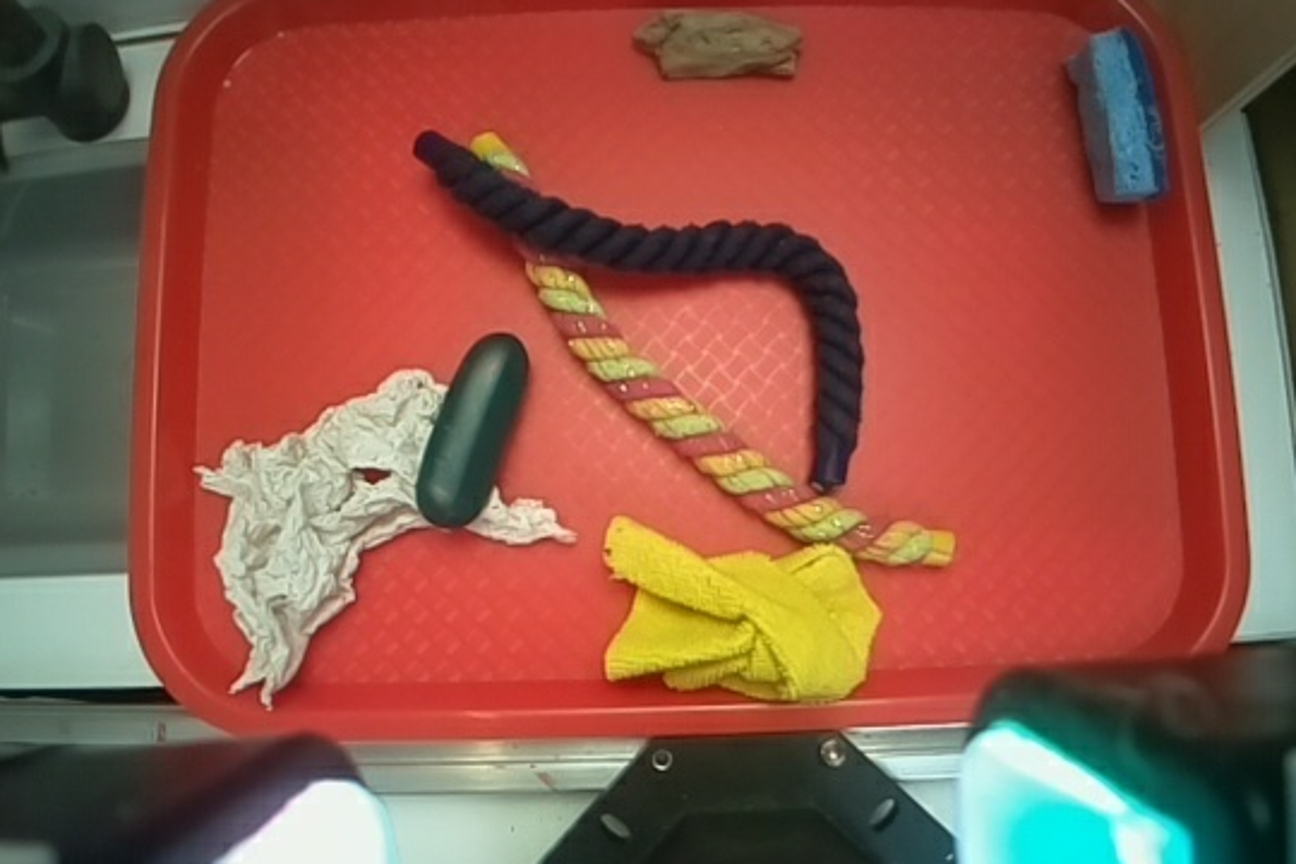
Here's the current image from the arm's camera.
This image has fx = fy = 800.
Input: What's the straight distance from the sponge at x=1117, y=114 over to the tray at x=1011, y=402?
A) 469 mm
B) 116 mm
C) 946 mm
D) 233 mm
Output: B
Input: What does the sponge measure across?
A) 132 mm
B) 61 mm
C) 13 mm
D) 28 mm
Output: D
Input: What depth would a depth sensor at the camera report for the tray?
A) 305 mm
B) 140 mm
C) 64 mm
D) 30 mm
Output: A
